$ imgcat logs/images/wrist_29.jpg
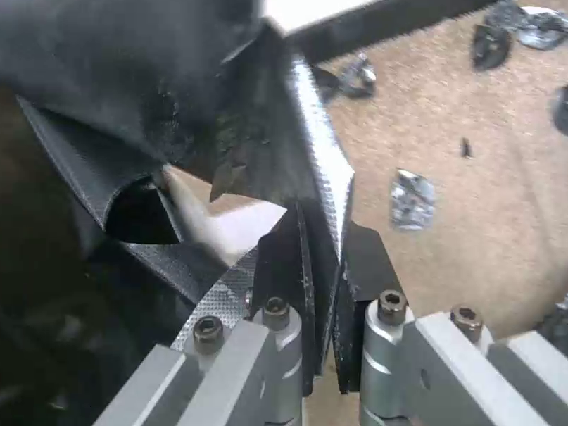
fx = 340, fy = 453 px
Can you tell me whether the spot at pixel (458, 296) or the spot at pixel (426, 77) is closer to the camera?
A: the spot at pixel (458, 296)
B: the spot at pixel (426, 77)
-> A: the spot at pixel (458, 296)
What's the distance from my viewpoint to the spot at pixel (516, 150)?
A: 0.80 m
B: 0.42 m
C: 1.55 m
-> B: 0.42 m
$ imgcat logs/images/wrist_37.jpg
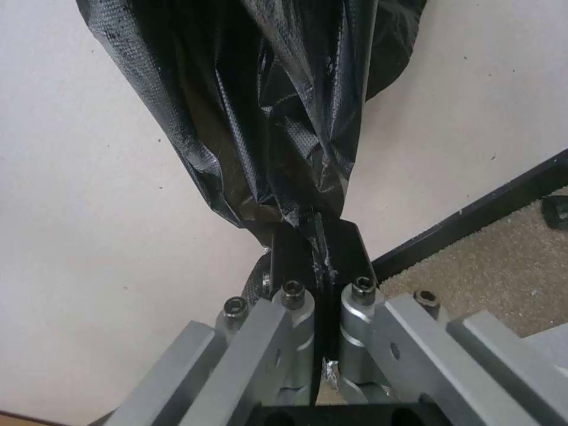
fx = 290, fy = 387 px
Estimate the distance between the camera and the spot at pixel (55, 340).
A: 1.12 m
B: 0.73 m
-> B: 0.73 m
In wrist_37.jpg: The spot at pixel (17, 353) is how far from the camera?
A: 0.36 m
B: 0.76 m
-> B: 0.76 m
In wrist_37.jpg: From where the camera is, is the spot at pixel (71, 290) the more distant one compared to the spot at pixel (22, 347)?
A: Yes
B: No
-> B: No
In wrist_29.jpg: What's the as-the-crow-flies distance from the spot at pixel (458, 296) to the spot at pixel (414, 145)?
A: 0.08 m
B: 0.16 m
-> B: 0.16 m
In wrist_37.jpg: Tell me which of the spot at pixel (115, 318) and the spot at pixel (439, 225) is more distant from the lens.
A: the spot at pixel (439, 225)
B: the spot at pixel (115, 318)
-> B: the spot at pixel (115, 318)
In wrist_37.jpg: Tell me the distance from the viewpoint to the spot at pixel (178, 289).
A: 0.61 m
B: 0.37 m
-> A: 0.61 m
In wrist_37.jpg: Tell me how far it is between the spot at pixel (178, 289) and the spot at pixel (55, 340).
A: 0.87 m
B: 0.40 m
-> B: 0.40 m
